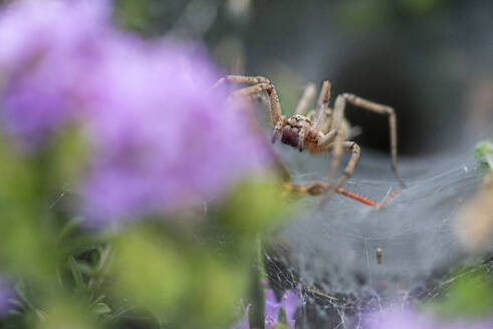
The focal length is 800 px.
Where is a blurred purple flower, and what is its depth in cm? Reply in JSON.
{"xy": [162, 133], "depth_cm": 8.8}
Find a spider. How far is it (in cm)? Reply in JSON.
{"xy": [317, 131], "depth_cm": 16.0}
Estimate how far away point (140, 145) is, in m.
0.088
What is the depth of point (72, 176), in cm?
8.7
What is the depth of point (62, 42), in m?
0.093
